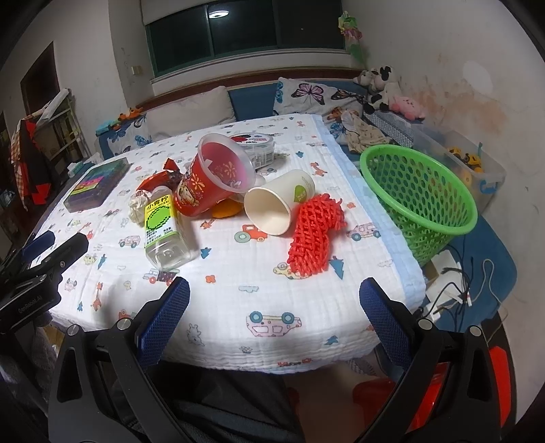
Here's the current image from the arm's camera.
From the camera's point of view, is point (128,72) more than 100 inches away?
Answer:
No
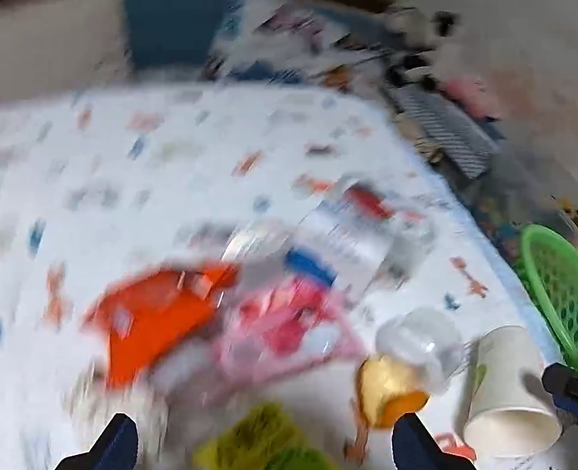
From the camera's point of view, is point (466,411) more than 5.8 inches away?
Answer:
Yes
